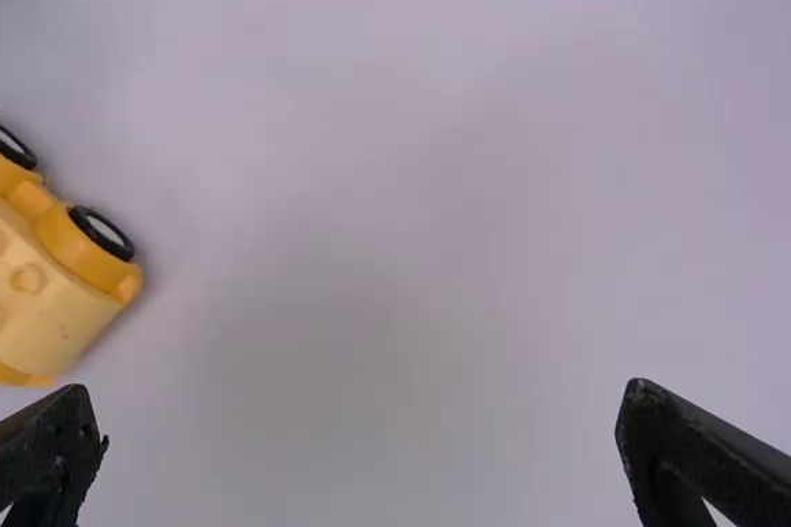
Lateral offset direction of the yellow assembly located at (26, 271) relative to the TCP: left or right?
left
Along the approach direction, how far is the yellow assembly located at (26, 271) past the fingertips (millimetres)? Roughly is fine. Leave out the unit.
70
